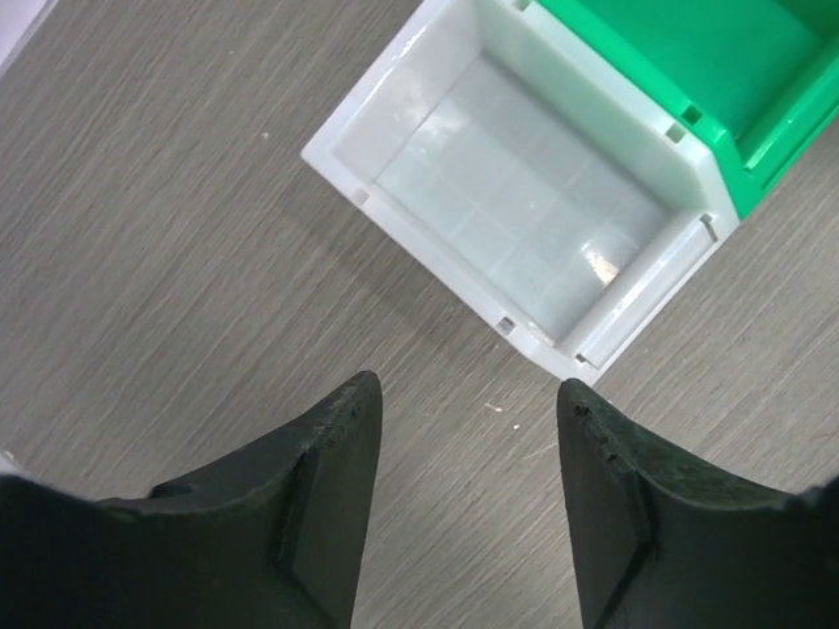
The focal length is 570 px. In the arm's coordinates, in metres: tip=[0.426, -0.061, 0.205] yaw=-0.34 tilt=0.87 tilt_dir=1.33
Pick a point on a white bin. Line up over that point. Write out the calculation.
White bin: pixel (511, 160)
Spot straight below the gripper: (508, 344)
Error right in the picture ≈ 0.003 m
Error up in the picture ≈ 0.106 m
Picture right, in the arm's axes = (cos(yaw), sin(yaw)) = (cos(-0.34), sin(-0.34)) = (0.943, -0.333)
Picture up, in the arm's axes = (-sin(yaw), cos(yaw)) = (0.333, 0.943)
Move = error right × picture right + error up × picture up = 0.003 × (0.943, -0.333) + 0.106 × (0.333, 0.943) = (0.038, 0.099) m
New position = tip + move = (0.426, -0.061) + (0.038, 0.099) = (0.464, 0.038) m
Distance to move = √(0.038² + 0.099²) = 0.106 m
Lined up before moving (within 0.02 m)? 0.106 ≥ 0.02, so no
